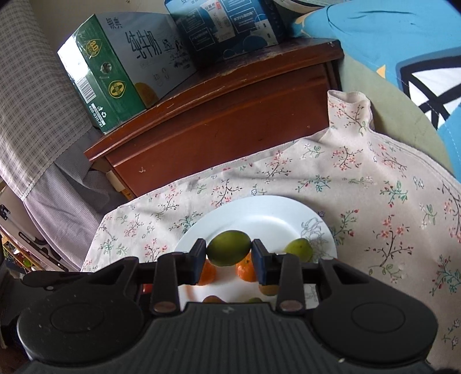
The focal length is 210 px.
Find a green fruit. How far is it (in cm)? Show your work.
Position in the image: (229, 252)
Edges: (209, 261), (248, 235)
Span in the image = √((248 - 209)² + (261 - 235)²) = 47 px
Real span ≈ 3.0 cm
Distance from the camera = focal length × real span / span in the image = 210 × 3.0 / 47 = 13.4 cm
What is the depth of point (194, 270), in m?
0.10
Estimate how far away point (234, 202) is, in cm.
30.1
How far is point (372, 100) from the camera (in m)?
0.20
